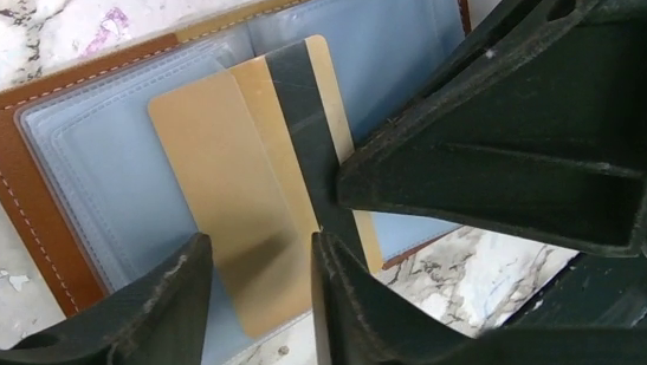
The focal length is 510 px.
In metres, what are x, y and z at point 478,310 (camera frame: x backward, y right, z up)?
(-0.232, 0.068, -0.056)

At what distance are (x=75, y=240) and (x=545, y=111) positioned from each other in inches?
5.01

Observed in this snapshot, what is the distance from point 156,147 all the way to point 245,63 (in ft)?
0.109

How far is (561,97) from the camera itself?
0.429ft

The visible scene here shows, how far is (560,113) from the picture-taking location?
0.133 metres

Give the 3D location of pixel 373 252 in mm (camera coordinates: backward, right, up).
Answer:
(-180, 17, -24)

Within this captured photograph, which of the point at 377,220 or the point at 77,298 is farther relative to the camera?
the point at 377,220

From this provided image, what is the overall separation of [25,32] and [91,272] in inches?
2.55

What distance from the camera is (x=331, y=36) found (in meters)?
0.151

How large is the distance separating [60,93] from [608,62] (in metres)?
0.133

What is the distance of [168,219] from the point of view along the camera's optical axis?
0.141m

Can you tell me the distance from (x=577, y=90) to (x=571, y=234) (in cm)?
3.8

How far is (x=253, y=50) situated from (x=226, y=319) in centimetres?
8.3

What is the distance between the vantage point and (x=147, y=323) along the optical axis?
8.1 centimetres

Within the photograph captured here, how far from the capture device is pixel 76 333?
7.4 cm

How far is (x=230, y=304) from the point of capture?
15.8cm

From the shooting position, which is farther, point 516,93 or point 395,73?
point 395,73

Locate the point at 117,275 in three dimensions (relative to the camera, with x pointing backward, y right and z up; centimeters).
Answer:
(-13.8, -5.7, -2.6)

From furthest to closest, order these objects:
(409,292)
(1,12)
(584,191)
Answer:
1. (409,292)
2. (584,191)
3. (1,12)

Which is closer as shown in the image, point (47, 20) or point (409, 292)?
point (47, 20)

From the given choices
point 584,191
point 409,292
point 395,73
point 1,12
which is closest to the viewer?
point 1,12

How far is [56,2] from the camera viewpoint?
12.5cm

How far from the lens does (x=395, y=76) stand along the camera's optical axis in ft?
0.539
